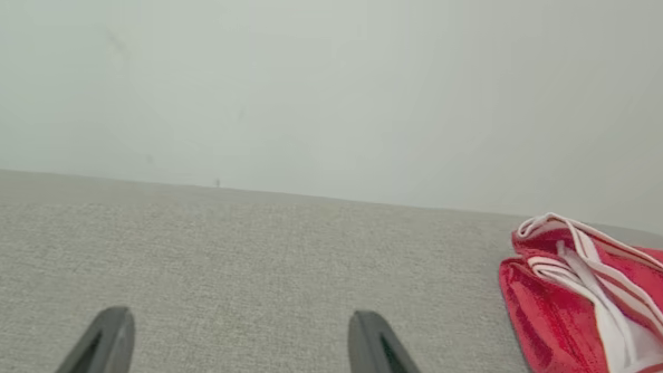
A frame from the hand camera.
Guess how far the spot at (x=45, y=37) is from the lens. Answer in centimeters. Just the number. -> 63.5
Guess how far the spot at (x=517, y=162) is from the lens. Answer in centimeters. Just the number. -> 71.8
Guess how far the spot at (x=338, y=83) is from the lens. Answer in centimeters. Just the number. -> 67.3
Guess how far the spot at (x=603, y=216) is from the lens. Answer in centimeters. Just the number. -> 75.0
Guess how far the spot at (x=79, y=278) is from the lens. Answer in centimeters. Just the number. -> 29.7
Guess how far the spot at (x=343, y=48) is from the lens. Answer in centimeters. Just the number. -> 65.8
